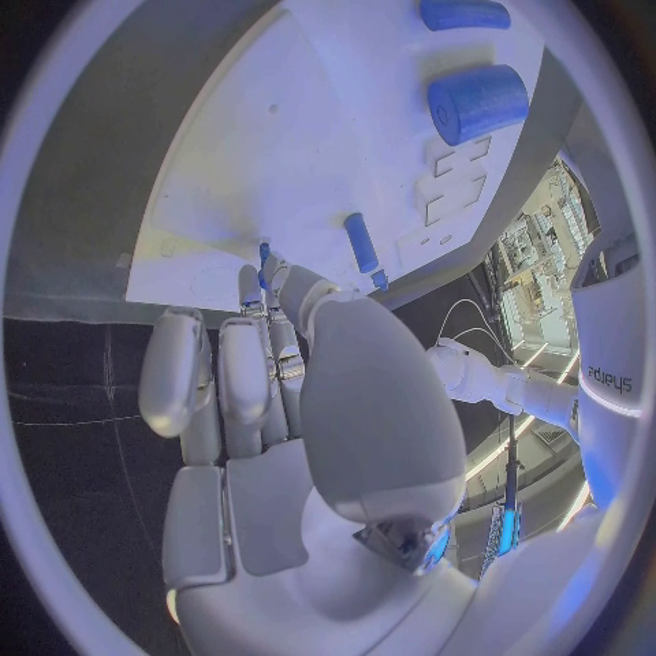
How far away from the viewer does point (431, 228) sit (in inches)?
8.27

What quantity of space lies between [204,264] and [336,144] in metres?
0.138

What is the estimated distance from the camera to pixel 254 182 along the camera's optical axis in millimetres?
100

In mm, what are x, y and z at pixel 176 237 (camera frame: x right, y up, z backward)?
(-109, 55, -108)

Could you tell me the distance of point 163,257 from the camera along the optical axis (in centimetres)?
11.8

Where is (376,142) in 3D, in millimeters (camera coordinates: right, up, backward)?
(36, 98, -96)

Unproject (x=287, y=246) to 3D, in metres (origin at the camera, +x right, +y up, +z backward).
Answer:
(-0.033, 0.063, -0.171)

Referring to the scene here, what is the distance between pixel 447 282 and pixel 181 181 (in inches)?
32.18

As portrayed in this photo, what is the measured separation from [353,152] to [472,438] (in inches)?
47.11

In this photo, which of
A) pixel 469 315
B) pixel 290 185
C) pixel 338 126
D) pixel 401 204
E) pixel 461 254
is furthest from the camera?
pixel 469 315

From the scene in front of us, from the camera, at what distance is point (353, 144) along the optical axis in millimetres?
95

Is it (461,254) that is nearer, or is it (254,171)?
(254,171)

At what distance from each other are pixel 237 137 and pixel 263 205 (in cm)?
4.8

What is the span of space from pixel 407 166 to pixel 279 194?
104 mm

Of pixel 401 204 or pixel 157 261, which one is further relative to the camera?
pixel 401 204

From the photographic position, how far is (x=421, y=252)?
274 millimetres

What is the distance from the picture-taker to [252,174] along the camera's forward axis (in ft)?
0.308

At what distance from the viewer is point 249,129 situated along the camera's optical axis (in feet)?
0.229

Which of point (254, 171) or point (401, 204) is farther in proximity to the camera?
point (401, 204)

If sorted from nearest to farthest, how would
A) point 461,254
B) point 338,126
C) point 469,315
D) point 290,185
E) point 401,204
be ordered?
point 338,126 < point 290,185 < point 401,204 < point 461,254 < point 469,315

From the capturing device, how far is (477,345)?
2.054 ft

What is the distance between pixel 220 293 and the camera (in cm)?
20.3

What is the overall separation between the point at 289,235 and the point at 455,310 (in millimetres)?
773
